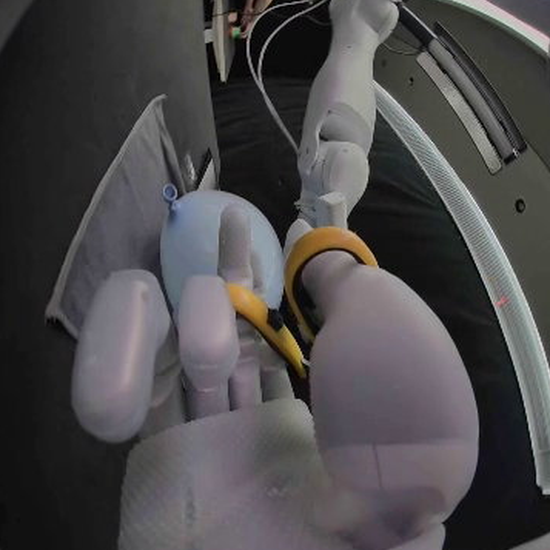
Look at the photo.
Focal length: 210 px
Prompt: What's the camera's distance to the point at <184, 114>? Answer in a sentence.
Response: The distance between the lens and the point at <184, 114> is 14.3 inches.

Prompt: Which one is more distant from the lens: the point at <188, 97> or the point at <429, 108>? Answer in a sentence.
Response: Between the point at <188, 97> and the point at <429, 108>, the object deeper in the scene is the point at <429, 108>.

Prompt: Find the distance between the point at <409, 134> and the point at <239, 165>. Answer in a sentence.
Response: The distance separating the point at <409, 134> and the point at <239, 165> is roughly 59.3 inches.

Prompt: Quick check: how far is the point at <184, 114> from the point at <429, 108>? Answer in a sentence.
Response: The direct distance between the point at <184, 114> and the point at <429, 108> works out to 74.8 inches.

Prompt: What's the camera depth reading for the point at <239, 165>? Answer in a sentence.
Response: The point at <239, 165> has a depth from the camera of 50.7 inches.

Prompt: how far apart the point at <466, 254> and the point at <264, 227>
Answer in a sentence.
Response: A string stretched from the point at <466, 254> to the point at <264, 227> would measure 61.9 inches.

